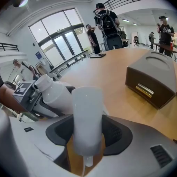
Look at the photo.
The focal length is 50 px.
From the viewpoint of this photo, the surface at <120, 99> is 0.17 m away.
From the viewpoint of this photo, the surface at <56, 59> is 3.94 m away.
From the viewpoint of this photo, the surface at <51, 68> is 3.56 m away.
